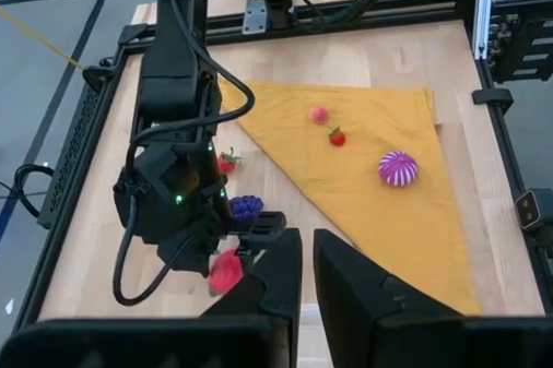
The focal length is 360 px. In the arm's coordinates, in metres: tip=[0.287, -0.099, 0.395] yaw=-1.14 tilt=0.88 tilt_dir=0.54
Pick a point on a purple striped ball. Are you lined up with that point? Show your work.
Purple striped ball: at (398, 169)
Where the gripper would land, going straight down: (325, 353)
Error right in the image ≈ 0.122 m
Error up in the image ≈ 0.240 m
Image right, in the arm's axes = (cos(yaw), sin(yaw)) = (cos(-1.14), sin(-1.14)) = (0.418, -0.909)
Image up, in the arm's axes = (-sin(yaw), cos(yaw)) = (0.909, 0.418)
Move = error right × image right + error up × image up = 0.122 × (0.418, -0.909) + 0.240 × (0.909, 0.418) = (0.269, -0.011) m
Goal = tip + move = (0.287, -0.099) + (0.269, -0.011) = (0.556, -0.110) m
Distance to move = √(0.269² + (-0.011)²) = 0.269 m
Lined up (within 0.02 m)? 0.269 ≥ 0.02, so no
